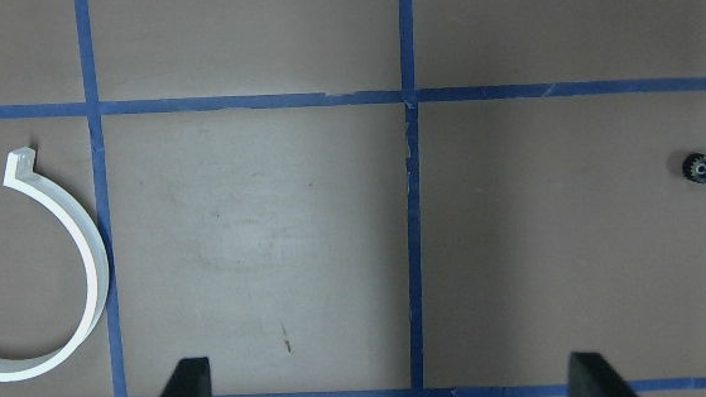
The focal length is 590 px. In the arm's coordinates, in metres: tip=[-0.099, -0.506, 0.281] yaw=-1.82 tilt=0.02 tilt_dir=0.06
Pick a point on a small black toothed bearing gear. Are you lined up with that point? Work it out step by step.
Small black toothed bearing gear: pixel (700, 167)
Where the gripper would land: (361, 193)
Offset right in the image ≈ 0.255 m
Offset up in the image ≈ 0.016 m
Image right, in the arm's axes = (cos(yaw), sin(yaw)) = (cos(-1.82), sin(-1.82)) = (-0.247, -0.969)
Image up, in the arm's axes = (-sin(yaw), cos(yaw)) = (0.969, -0.247)
Move = offset right × image right + offset up × image up = 0.255 × (-0.247, -0.969) + 0.016 × (0.969, -0.247) = (-0.047, -0.251) m
Goal = tip + move = (-0.099, -0.506) + (-0.047, -0.251) = (-0.146, -0.757) m
Length of the move = √((-0.047)² + (-0.251)²) = 0.255 m
Lined up (within 0.02 m)? 0.255 ≥ 0.02, so no
